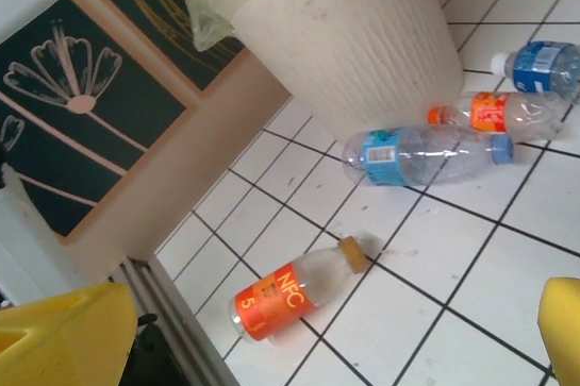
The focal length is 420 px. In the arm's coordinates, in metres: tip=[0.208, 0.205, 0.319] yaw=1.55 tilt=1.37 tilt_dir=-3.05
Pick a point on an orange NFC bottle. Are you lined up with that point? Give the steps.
Orange NFC bottle: at (303, 284)
Spot straight below the gripper: below the image
Gap right in the image ≈ -0.184 m
Gap up in the image ≈ 0.200 m
Image right, in the arm's axes = (cos(yaw), sin(yaw)) = (cos(1.55), sin(1.55)) = (0.021, 1.000)
Image up, in the arm's axes = (-sin(yaw), cos(yaw)) = (-1.000, 0.021)
Move = gap right × image right + gap up × image up = -0.184 × (0.021, 1.000) + 0.200 × (-1.000, 0.021) = (-0.204, -0.180) m
Target = tip + move = (0.208, 0.205) + (-0.204, -0.180) = (0.004, 0.025) m
Length of the move = √((-0.204)² + (-0.180)²) = 0.272 m
Lined up (within 0.02 m)? 0.272 ≥ 0.02, so no
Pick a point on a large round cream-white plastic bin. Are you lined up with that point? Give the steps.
Large round cream-white plastic bin: at (349, 27)
Spot straight below the gripper: below the image
Gap right in the image ≈ -0.031 m
Gap up in the image ≈ 0.368 m
Image right, in the arm's axes = (cos(yaw), sin(yaw)) = (cos(1.55), sin(1.55)) = (0.021, 1.000)
Image up, in the arm's axes = (-sin(yaw), cos(yaw)) = (-1.000, 0.021)
Move = gap right × image right + gap up × image up = -0.031 × (0.021, 1.000) + 0.368 × (-1.000, 0.021) = (-0.369, -0.023) m
Target = tip + move = (0.208, 0.205) + (-0.369, -0.023) = (-0.161, 0.182) m
Length of the move = √((-0.369)² + (-0.023)²) = 0.370 m
Lined up (within 0.02 m)? 0.370 ≥ 0.02, so no
